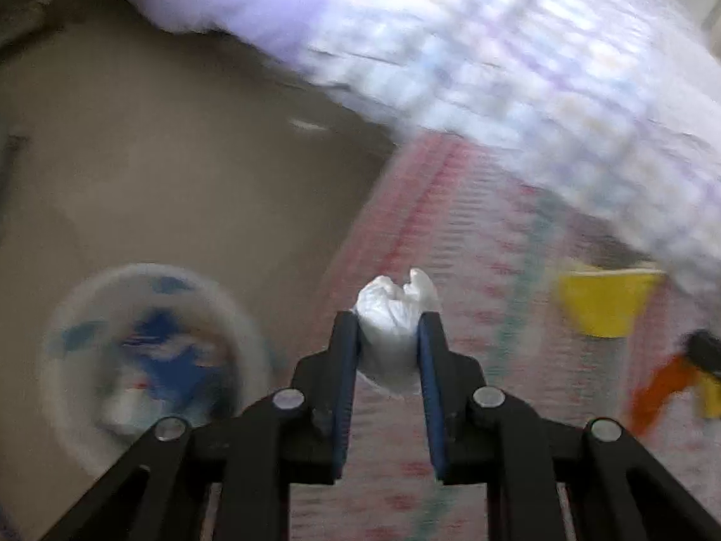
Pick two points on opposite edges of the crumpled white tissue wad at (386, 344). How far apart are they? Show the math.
Physical size ~ 3.8 cm
Edge pixels: (375, 385), (403, 284)
Apparent size = sqrt((403 - 375)**2 + (385 - 284)**2) = 105 px
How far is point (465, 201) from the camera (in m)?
0.371
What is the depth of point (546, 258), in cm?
35.6
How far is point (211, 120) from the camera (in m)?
0.769
